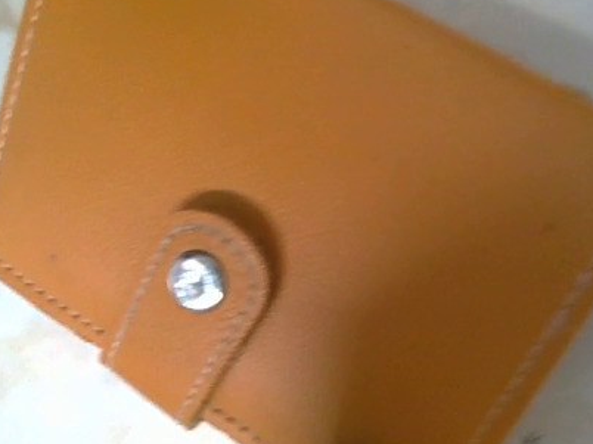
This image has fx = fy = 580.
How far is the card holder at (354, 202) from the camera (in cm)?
9.2
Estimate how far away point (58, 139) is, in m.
0.101
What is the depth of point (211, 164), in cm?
9.0
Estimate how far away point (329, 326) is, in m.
0.089
